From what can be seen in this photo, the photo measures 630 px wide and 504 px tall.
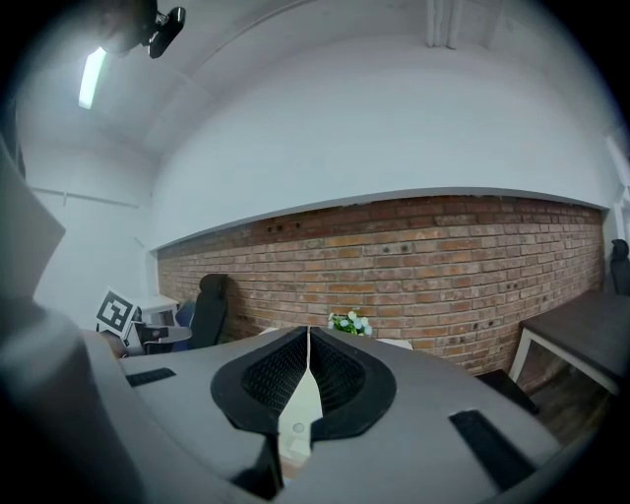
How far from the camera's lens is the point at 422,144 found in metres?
0.471

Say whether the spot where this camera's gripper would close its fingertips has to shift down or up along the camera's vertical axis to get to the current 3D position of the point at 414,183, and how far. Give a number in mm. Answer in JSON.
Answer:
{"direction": "up", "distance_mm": 328}

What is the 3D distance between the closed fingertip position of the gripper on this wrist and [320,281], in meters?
0.664

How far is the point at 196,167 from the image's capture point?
104.5 cm

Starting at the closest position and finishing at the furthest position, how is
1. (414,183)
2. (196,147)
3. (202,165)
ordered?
(414,183) → (202,165) → (196,147)

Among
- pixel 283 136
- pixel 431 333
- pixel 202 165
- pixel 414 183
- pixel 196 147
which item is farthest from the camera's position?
pixel 196 147

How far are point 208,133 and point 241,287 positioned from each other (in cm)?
149.8

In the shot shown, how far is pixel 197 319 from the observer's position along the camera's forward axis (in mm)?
896

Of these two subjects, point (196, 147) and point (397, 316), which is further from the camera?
point (196, 147)

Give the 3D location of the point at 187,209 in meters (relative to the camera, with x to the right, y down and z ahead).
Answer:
(-1.102, -0.387, 1.050)

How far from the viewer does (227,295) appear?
3.304 ft

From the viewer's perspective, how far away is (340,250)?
732 mm

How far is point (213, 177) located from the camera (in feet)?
3.026

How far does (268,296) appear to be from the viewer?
0.875 m

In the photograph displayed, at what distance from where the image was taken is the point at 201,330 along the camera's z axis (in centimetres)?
80.5

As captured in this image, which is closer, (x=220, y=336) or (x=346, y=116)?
(x=346, y=116)

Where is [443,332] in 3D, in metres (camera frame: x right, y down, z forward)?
(0.624, 0.380, 0.532)

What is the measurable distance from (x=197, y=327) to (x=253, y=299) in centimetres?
50.8

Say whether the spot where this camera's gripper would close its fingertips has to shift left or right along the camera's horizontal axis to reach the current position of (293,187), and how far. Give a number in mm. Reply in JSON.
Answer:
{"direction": "left", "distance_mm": 87}

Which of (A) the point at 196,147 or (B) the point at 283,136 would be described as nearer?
(B) the point at 283,136

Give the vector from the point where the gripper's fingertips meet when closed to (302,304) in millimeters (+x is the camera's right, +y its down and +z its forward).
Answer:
(-52, 229, 686)

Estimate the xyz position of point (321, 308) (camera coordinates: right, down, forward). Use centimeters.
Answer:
(4.1, 29.1, 75.5)

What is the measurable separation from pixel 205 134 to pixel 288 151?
3.933ft

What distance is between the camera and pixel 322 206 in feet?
2.230

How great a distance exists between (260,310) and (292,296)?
268 mm

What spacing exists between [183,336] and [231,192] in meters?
0.865

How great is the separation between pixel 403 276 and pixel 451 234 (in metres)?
0.307
